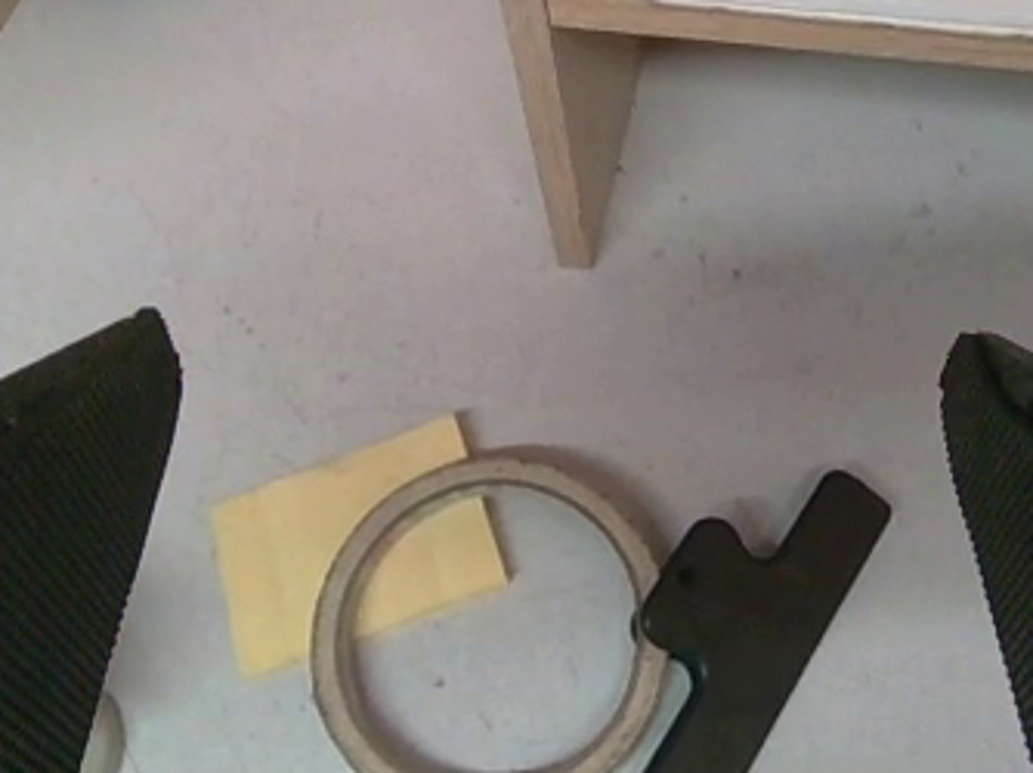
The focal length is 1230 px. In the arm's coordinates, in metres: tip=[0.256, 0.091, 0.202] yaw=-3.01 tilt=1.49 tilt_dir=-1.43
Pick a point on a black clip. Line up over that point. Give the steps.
Black clip: at (737, 616)
Where the gripper would land: (653, 722)
Error right in the image ~ 0.022 m
Error up in the image ~ 0.023 m
Image right, in the arm's axes = (cos(yaw), sin(yaw)) = (cos(-3.01), sin(-3.01)) = (-0.991, -0.131)
Image up, in the arm's axes = (-sin(yaw), cos(yaw)) = (0.131, -0.991)
Move = error right * image right + error up * image up = 0.022 * (-0.991, -0.131) + 0.023 * (0.131, -0.991) = (-0.019, -0.026) m
Target = tip + move = (0.256, 0.091) + (-0.019, -0.026) = (0.237, 0.065) m
Length of the move = sqrt((-0.019)**2 + (-0.026)**2) = 0.032 m
Lined up already (within 0.02 m)? 0.032 >= 0.02, so no
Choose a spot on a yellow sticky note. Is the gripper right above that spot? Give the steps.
Yellow sticky note: at (282, 530)
Where the gripper would land: (653, 722)
Error right in the image ~ -0.104 m
Error up in the image ~ 0.053 m
Image right, in the arm's axes = (cos(yaw), sin(yaw)) = (cos(-3.01), sin(-3.01)) = (-0.991, -0.131)
Image up, in the arm's axes = (-sin(yaw), cos(yaw)) = (0.131, -0.991)
Move = error right * image right + error up * image up = -0.104 * (-0.991, -0.131) + 0.053 * (0.131, -0.991) = (0.110, -0.039) m
Target = tip + move = (0.256, 0.091) + (0.110, -0.039) = (0.366, 0.052) m
Length of the move = sqrt(0.110**2 + (-0.039)**2) = 0.117 m
Lined up (within 0.02 m)? 0.117 >= 0.02, so no
